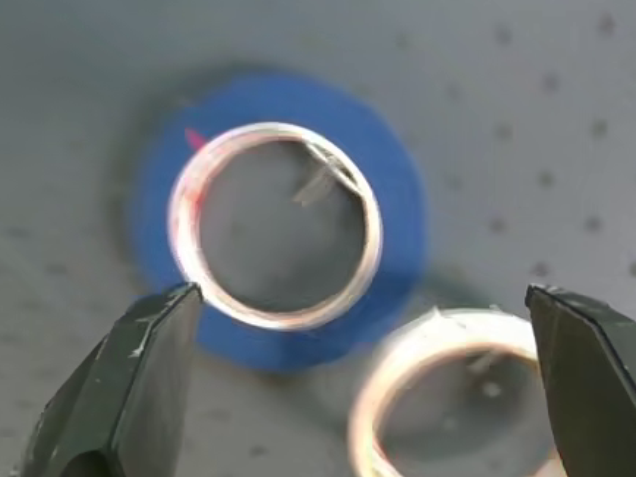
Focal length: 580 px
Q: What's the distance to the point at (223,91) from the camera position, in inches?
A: 8.6 in
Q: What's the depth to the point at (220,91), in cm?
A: 22.0 cm
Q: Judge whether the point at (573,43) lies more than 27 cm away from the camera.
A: no
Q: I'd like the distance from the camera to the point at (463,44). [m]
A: 0.213 m
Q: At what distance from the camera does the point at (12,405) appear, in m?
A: 0.279 m
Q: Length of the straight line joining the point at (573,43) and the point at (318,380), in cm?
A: 16.3 cm
